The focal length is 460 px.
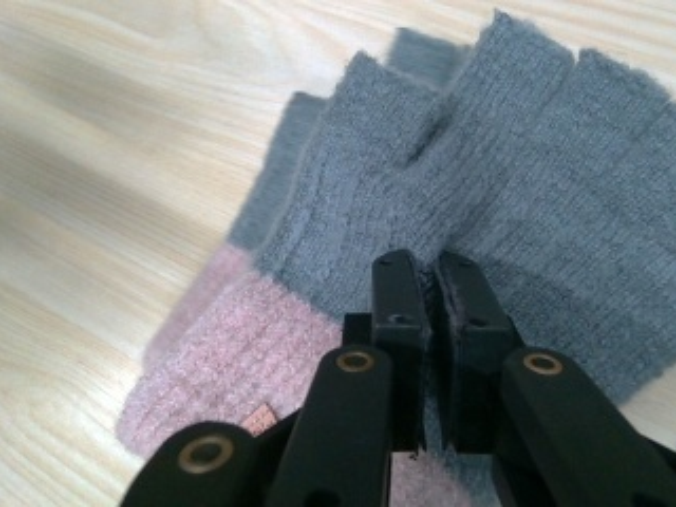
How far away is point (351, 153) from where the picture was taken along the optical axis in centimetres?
9.8

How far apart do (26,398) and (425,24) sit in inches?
8.59

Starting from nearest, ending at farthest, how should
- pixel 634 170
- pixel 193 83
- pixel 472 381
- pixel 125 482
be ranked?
pixel 472 381, pixel 634 170, pixel 125 482, pixel 193 83

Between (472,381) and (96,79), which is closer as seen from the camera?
(472,381)

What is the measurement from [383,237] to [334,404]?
0.046 m

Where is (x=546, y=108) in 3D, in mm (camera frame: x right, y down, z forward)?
(47, -33, 99)

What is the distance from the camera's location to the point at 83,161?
0.686ft

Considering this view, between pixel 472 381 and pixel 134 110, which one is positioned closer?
pixel 472 381

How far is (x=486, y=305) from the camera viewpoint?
0.076 m

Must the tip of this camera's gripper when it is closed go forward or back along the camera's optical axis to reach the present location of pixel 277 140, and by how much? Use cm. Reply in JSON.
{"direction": "forward", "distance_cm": 6.5}

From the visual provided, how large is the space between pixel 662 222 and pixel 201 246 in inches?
6.08

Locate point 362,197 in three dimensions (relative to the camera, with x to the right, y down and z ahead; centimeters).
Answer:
(0.5, -1.2, 9.7)

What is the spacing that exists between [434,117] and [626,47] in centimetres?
11.4

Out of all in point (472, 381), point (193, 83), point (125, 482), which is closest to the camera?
point (472, 381)

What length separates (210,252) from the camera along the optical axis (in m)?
0.185

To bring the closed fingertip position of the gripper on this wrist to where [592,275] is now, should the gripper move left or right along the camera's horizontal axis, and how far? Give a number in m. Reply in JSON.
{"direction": "right", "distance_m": 0.037}

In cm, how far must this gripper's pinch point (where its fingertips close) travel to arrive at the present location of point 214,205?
10.5

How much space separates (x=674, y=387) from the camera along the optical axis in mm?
135

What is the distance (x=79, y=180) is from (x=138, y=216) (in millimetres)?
36

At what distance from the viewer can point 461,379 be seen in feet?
0.229

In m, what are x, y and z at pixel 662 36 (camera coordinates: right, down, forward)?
(0.117, -0.079, 0.156)

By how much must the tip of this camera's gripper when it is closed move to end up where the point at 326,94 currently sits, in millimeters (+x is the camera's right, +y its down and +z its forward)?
(-22, -71, 74)

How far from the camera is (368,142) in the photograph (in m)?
0.097

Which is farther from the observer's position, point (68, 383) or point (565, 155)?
point (68, 383)

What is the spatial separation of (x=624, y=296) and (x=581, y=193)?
0.024 m

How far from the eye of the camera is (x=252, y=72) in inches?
7.72

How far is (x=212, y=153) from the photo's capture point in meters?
0.193
